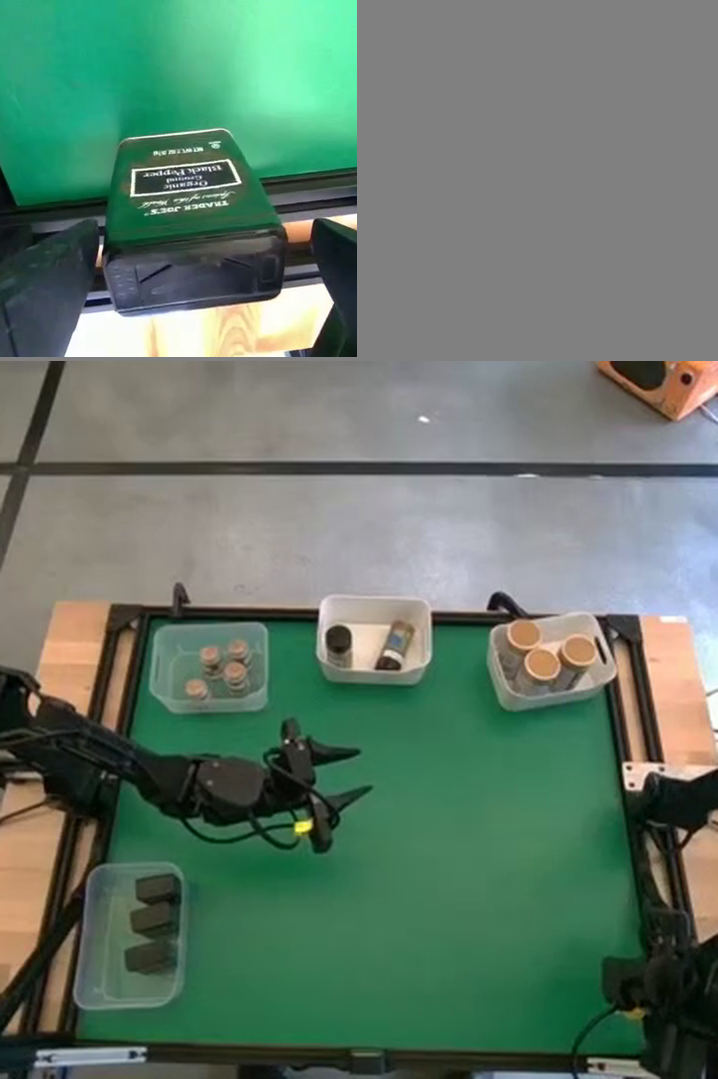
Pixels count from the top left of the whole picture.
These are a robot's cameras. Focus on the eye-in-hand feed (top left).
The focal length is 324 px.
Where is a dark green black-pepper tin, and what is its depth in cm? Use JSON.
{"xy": [191, 223], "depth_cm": 10.4}
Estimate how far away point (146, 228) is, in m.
0.103
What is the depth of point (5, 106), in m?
0.154
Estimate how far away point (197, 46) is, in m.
0.145
